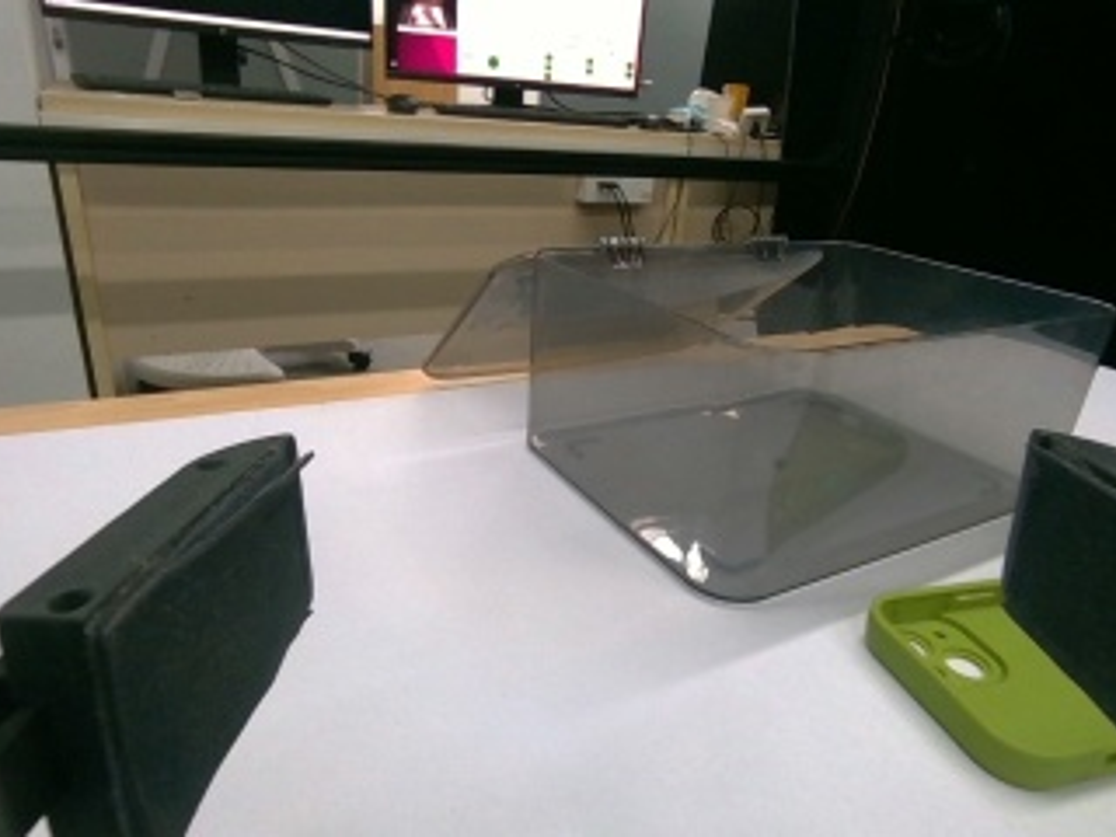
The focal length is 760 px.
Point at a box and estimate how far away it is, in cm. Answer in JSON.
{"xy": [789, 420], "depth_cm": 24.8}
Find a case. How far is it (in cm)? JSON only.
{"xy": [988, 685], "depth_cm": 24.3}
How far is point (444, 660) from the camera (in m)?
0.24
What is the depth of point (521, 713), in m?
0.22
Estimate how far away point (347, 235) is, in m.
1.41
